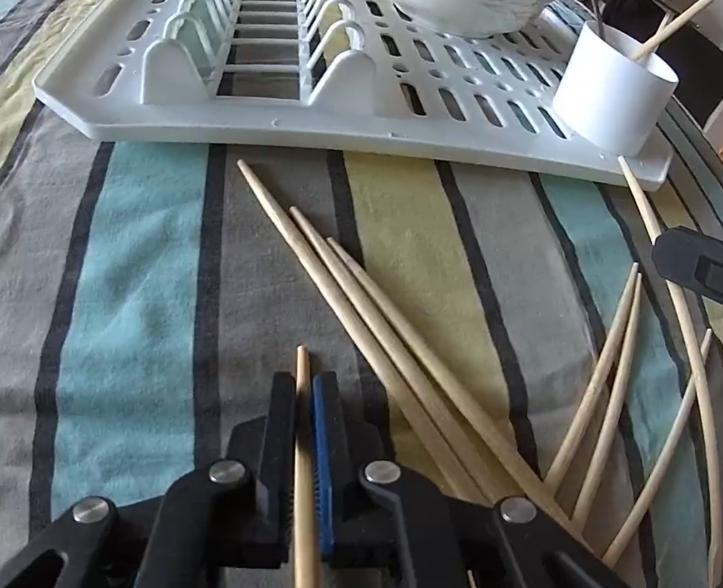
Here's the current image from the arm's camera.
<question>Work out which of the spot at column 225, row 179 and the spot at column 235, row 499 is closer to the camera.</question>
<answer>the spot at column 235, row 499</answer>
<question>If I'm looking through this camera, how far away is the spot at column 124, row 475?</question>
<answer>about 0.104 m</answer>
<question>Could you work out the distance between the spot at column 225, row 179 and the spot at column 124, row 475?</question>
<answer>about 0.118 m</answer>
<question>Tell me if the spot at column 44, row 187 is beyond 0.06 m from the camera.</question>
<answer>yes</answer>
<question>Along the viewing direction, how far away is the spot at column 435, row 266?</question>
<answer>about 0.167 m</answer>
<question>Any idea how far the spot at column 669, row 246 is from the spot at column 235, row 499?</question>
<answer>about 0.160 m</answer>
